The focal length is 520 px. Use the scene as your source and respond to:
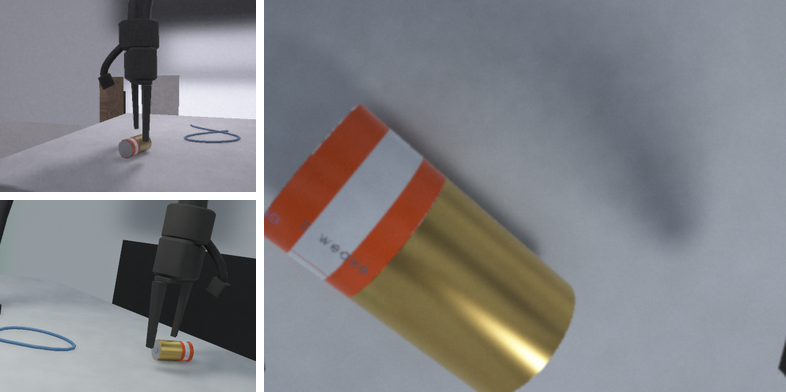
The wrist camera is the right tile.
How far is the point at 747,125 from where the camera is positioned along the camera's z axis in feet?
0.418

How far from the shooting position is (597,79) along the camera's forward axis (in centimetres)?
12.1

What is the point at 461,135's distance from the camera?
121mm

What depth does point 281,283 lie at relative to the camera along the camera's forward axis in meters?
0.127

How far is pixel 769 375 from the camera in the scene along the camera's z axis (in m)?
0.150

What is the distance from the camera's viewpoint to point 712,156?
0.422ft
